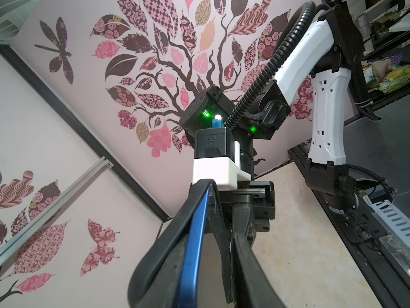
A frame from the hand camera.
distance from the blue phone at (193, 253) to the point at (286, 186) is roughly 0.610 meters
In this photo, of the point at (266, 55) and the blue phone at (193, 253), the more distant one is the point at (266, 55).
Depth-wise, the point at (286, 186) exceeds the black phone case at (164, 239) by 0.525 meters.
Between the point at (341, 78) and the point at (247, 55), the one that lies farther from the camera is the point at (247, 55).
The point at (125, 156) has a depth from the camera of 0.855 meters.
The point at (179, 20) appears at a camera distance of 0.567 meters.
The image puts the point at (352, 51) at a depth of 0.315 meters.
